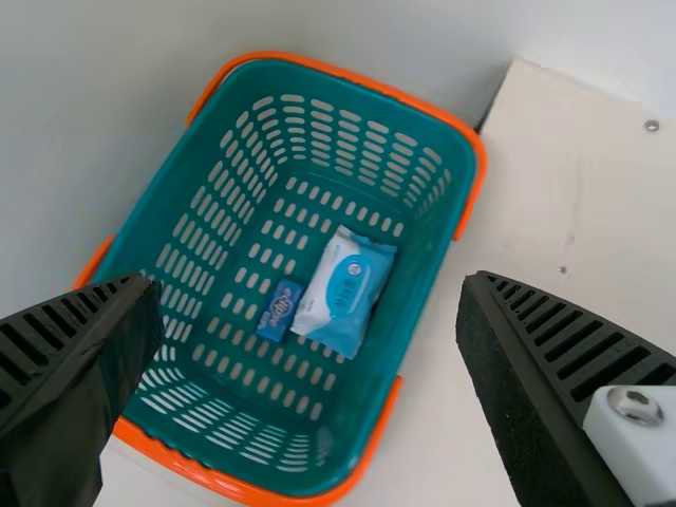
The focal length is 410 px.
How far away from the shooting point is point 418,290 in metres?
0.34

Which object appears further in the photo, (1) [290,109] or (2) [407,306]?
(1) [290,109]

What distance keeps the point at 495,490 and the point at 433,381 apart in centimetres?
10.1

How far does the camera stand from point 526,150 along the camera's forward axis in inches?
17.49

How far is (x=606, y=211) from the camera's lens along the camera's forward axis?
42.4cm

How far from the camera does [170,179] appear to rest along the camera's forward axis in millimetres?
373

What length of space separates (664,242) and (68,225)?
0.65m

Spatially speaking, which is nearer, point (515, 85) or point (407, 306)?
point (407, 306)

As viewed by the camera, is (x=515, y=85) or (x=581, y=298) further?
(x=515, y=85)

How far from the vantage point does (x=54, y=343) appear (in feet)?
0.28

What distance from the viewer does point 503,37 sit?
1.505 feet

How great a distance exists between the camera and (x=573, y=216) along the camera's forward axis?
1.386 feet

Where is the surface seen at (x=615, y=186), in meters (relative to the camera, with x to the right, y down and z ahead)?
(0.294, -0.064, 0.433)

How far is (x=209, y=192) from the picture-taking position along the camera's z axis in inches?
17.38

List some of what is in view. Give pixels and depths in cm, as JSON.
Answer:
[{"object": "white-and-blue wet wipes pack", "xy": [346, 290], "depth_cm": 49.0}]

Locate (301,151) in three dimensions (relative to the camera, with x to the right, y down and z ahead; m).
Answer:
(-0.049, -0.128, 0.553)

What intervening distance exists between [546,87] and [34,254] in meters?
0.61

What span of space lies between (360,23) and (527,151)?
0.27m
